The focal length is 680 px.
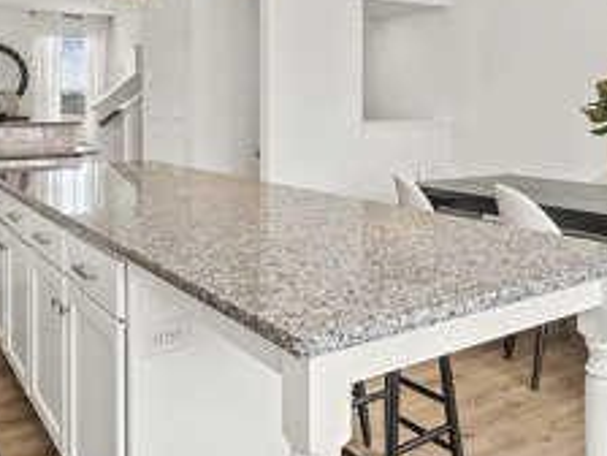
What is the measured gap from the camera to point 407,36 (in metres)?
5.74

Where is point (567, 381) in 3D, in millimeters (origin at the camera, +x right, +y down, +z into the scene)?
(1119, 620, 2987)

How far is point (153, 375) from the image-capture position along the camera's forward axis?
64.6 inches

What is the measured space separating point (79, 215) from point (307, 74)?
292cm

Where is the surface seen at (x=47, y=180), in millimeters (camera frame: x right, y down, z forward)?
(-1014, -204, 2717)

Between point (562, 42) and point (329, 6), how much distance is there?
1645 mm

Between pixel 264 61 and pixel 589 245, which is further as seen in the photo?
pixel 264 61

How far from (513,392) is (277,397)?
4.70ft

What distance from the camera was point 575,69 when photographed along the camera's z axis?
177 inches

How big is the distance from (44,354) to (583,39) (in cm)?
383

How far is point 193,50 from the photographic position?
4.84m

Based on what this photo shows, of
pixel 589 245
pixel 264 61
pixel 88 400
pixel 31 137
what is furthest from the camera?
pixel 31 137

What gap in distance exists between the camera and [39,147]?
16.3ft

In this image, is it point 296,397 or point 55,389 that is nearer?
point 296,397

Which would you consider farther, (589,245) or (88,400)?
(88,400)

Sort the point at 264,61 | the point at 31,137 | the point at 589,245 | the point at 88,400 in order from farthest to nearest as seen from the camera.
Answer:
the point at 31,137
the point at 264,61
the point at 88,400
the point at 589,245

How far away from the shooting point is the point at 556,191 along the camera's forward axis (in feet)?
10.7

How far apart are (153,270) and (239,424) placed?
558 mm

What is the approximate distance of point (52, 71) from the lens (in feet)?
30.7

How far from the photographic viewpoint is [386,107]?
611 cm

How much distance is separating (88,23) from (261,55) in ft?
20.4

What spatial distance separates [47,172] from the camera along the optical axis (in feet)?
9.88

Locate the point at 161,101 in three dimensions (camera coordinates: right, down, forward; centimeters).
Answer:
(-114, -103, 537)
